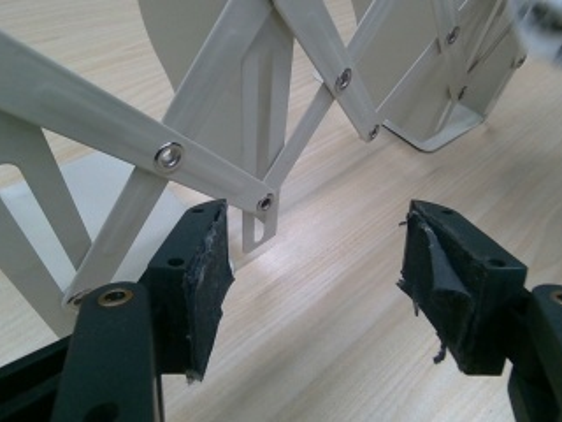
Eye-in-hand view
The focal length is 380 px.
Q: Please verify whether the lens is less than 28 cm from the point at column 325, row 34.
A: yes
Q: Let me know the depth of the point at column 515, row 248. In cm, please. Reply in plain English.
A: The depth is 23.5 cm.
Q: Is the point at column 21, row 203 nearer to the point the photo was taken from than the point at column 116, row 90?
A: yes
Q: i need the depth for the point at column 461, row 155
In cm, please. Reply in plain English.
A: I'd say 29.2 cm.
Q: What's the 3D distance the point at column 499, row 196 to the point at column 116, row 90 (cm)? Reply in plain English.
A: Approximately 30.7 cm.
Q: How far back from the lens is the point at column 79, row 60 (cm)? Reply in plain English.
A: About 34.2 cm from the camera.
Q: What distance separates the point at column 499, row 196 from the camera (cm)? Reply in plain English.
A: Somewhere near 26.6 cm.
